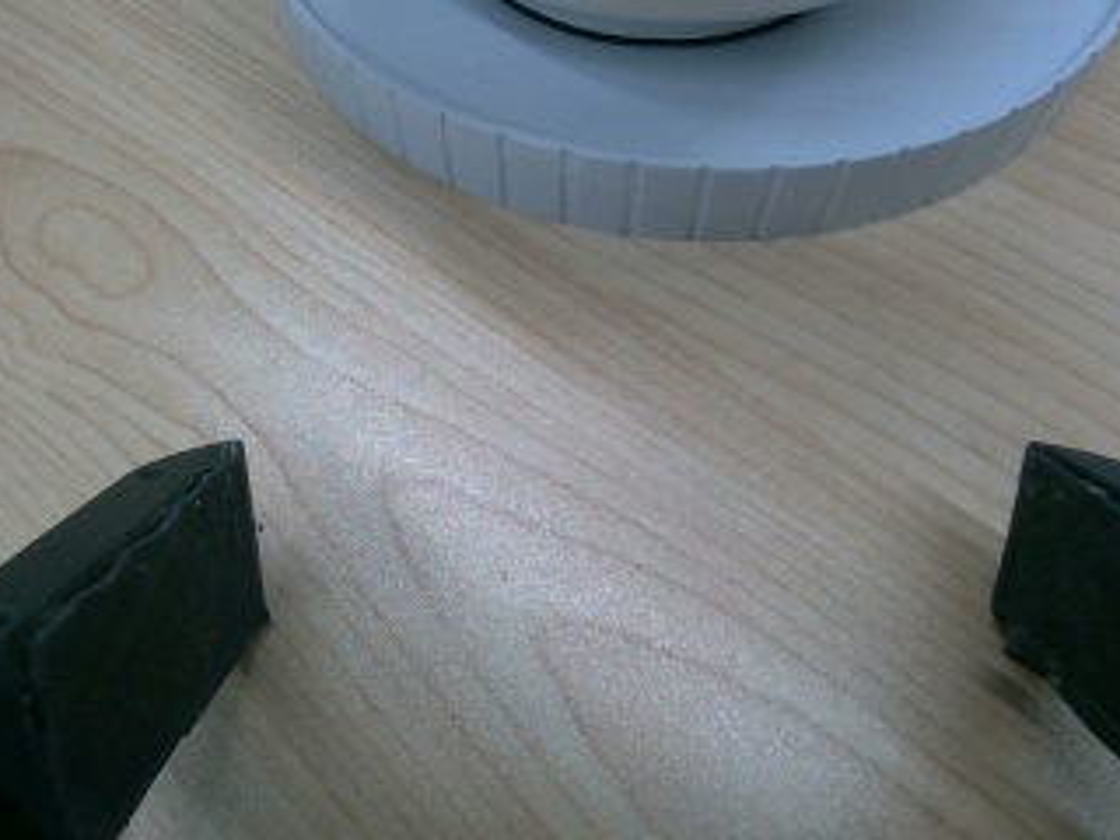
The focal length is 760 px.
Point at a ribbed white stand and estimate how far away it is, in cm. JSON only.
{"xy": [799, 131], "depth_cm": 11.4}
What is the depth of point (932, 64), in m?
0.121
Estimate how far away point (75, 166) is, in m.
0.130
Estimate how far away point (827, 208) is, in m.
0.117
